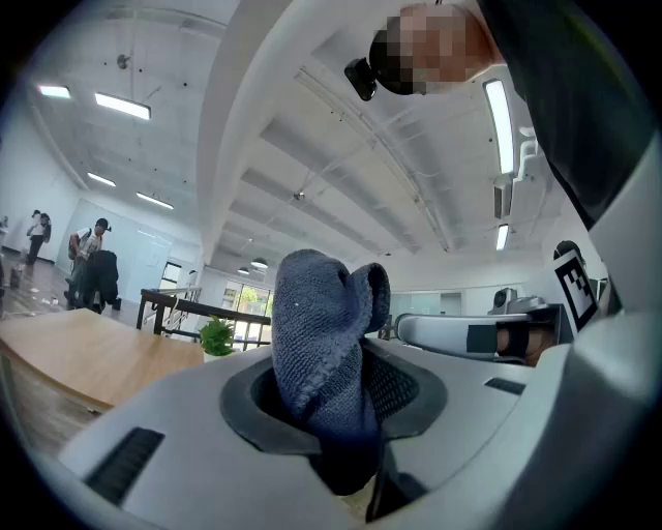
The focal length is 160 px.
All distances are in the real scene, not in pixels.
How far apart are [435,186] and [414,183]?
0.558m

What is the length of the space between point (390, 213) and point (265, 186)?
300.5 cm

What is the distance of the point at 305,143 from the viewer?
2.195 metres

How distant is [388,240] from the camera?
479.2cm

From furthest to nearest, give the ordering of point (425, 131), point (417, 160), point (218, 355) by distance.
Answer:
point (417, 160) → point (425, 131) → point (218, 355)

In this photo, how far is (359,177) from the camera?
8.908 feet

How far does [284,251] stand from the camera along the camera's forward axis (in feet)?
18.980

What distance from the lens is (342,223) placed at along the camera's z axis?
438.2 centimetres

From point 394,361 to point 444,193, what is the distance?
353.6 centimetres

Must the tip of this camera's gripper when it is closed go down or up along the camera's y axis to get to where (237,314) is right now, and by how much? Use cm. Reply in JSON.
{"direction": "down", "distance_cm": 34.3}

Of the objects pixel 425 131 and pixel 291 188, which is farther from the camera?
pixel 291 188

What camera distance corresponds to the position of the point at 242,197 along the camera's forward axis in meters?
3.535

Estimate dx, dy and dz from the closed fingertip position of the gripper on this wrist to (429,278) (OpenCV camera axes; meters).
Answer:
(3.238, 0.428, 4.474)

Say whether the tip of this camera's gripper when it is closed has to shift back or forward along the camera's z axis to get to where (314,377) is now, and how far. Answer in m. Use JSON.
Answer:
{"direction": "back", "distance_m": 0.046}

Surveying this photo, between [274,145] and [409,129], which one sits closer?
[409,129]

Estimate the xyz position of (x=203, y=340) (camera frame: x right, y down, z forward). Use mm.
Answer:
(-579, 347, 558)

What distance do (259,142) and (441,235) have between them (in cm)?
461.5

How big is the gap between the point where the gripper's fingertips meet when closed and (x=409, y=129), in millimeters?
2653

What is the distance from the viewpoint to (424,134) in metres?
1.611

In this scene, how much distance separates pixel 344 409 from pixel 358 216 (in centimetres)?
418.2

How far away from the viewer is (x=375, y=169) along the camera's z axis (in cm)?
245.3

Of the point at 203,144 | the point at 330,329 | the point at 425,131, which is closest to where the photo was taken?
the point at 330,329

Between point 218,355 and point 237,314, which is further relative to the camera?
point 237,314

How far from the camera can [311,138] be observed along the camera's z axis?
6.858ft

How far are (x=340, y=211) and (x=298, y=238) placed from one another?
5.869ft

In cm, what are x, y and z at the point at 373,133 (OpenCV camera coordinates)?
(56.3, -168.8, 162.5)

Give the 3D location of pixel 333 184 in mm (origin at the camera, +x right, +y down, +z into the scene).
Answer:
(67, -1521, 2800)
